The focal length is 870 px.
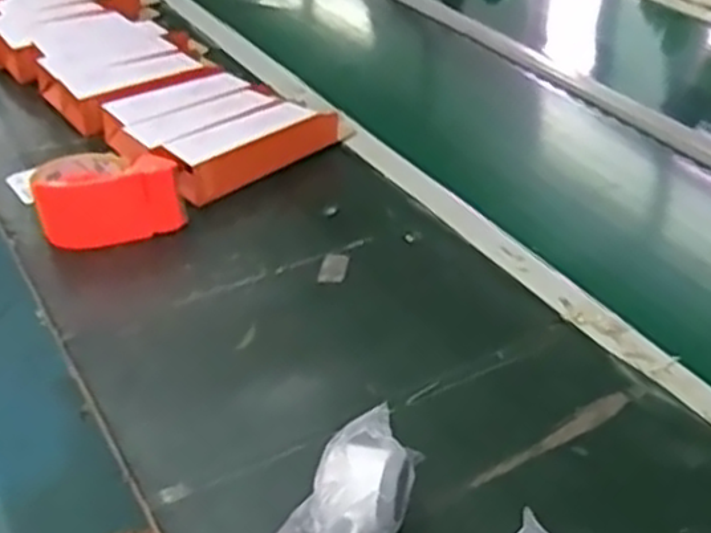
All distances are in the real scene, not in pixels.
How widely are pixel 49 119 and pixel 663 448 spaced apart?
93.3cm

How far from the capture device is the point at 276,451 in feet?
2.258

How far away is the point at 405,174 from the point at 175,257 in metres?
0.285

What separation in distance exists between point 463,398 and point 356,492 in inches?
7.09

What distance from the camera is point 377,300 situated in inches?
33.12

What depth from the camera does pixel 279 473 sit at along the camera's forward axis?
2.202 feet

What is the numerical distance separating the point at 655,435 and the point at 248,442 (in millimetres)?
323

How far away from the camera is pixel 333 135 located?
1.079 metres

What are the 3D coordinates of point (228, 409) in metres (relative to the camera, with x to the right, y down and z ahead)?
(-0.104, 0.121, 0.731)

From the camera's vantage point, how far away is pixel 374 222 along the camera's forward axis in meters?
0.943

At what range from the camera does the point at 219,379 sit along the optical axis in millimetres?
759

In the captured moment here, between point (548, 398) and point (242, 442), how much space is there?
25.2 centimetres

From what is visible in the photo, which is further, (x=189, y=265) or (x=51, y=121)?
(x=51, y=121)

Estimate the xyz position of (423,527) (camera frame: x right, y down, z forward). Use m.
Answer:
(0.049, 0.187, 0.605)

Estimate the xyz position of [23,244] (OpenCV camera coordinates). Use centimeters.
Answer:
(-35.3, -1.9, 97.6)

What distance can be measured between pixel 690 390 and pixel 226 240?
494 mm

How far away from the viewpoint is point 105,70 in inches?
46.39

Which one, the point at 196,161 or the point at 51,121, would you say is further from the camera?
the point at 51,121

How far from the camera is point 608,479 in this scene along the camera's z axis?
0.625m

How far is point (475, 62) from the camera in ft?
6.697

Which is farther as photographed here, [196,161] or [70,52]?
[70,52]
